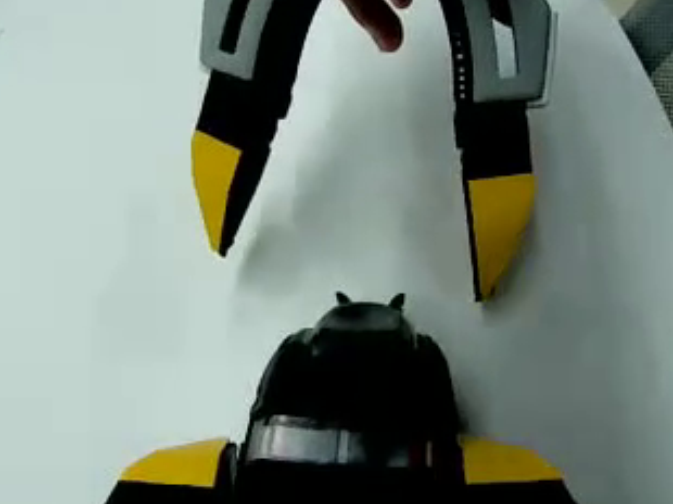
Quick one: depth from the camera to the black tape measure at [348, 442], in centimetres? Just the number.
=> 7.6
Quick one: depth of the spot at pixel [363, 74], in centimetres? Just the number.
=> 25.1
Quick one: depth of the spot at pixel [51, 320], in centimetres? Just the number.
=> 19.1
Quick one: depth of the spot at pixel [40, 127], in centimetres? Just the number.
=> 26.1
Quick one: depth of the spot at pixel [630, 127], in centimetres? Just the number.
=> 21.9
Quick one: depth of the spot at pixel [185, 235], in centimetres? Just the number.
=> 20.8
